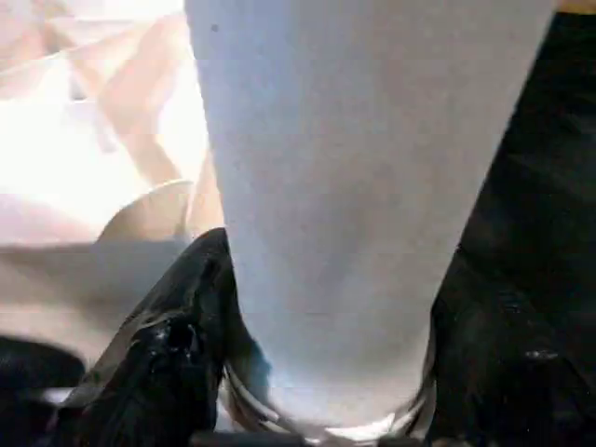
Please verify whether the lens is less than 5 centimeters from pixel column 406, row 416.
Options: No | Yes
No
